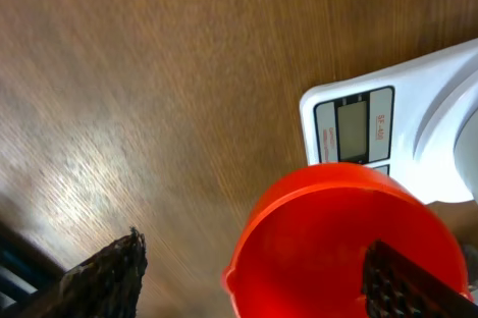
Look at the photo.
<question>To center the gripper on the scale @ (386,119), go left or right?</question>
<answer>right</answer>
<question>What's the forward offset of the scale from the fingertips along the tool axis?</question>
<answer>14.6 centimetres</answer>
